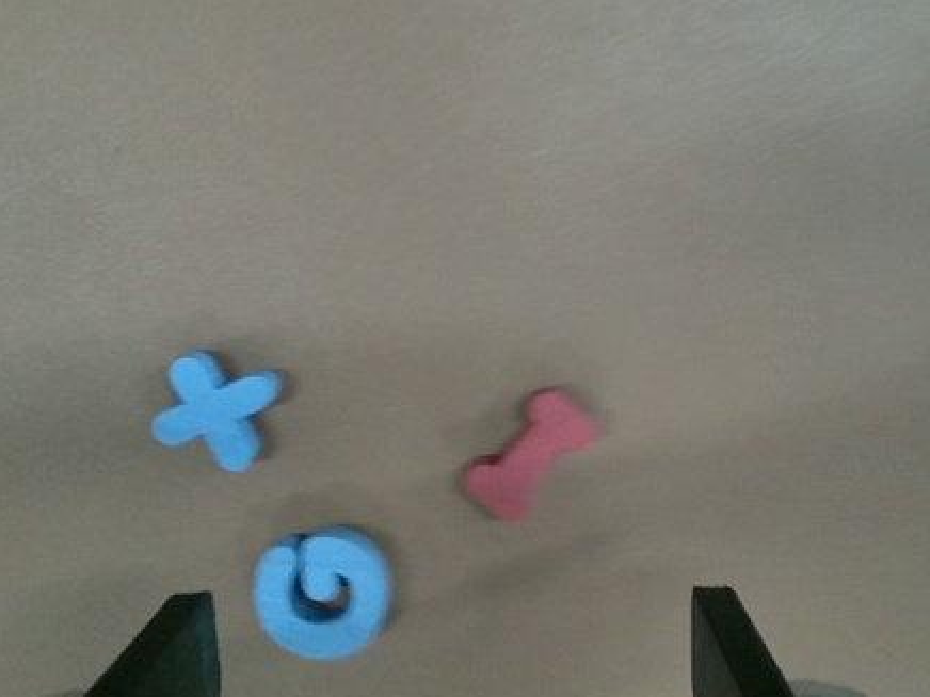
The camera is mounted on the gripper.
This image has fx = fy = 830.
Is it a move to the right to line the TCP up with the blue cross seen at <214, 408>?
no
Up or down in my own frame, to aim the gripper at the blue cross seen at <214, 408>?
up
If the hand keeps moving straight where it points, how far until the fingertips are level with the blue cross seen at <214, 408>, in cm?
3.6cm
